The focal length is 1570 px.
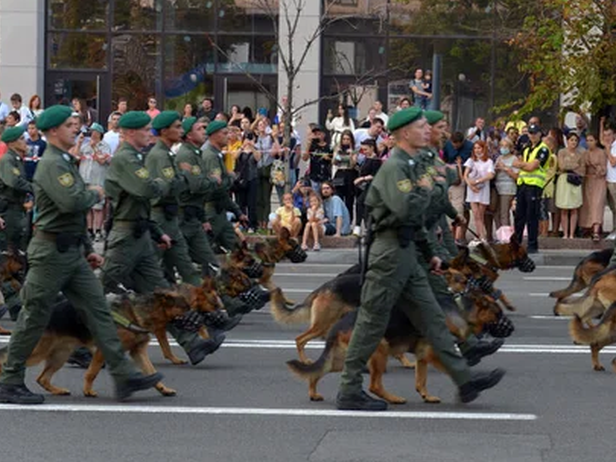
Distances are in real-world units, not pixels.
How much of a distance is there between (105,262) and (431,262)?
310 cm

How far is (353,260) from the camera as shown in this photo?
2273 centimetres

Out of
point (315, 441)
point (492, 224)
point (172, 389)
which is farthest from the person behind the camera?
point (492, 224)

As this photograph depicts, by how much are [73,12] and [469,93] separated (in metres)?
8.65

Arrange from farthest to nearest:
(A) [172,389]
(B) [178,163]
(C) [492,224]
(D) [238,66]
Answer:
(D) [238,66], (C) [492,224], (B) [178,163], (A) [172,389]

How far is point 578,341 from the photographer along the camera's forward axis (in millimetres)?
11703

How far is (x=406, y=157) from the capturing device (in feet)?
33.4

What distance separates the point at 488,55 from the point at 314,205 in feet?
33.6

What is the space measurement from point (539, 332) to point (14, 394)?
5943 millimetres

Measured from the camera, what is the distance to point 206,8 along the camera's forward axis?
32900mm

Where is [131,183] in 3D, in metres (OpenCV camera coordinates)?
(-1.38, -0.38, 12.31)

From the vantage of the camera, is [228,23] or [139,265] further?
[228,23]

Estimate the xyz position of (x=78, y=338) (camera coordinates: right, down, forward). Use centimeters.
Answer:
(-157, 74, 1078)

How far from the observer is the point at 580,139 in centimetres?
2422

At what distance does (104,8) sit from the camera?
110ft

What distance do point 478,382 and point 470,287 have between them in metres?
2.76

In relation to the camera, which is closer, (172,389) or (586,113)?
(172,389)

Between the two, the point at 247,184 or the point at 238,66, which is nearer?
the point at 247,184

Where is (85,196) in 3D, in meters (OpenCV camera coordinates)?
(-1.47, -0.23, 10.44)

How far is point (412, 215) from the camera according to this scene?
10.0m

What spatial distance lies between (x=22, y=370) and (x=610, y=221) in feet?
59.6

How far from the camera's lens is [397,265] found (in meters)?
10.2

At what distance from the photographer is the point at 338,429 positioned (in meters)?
9.70
